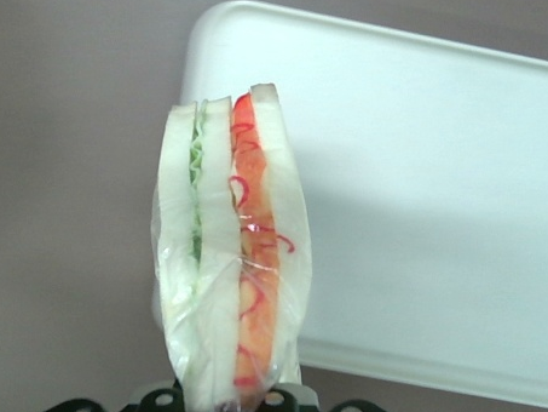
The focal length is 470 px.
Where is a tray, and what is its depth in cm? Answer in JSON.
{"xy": [478, 179], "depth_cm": 35.6}
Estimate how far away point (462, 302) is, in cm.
37.8
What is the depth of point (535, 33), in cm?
33.2
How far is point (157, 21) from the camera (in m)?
0.337
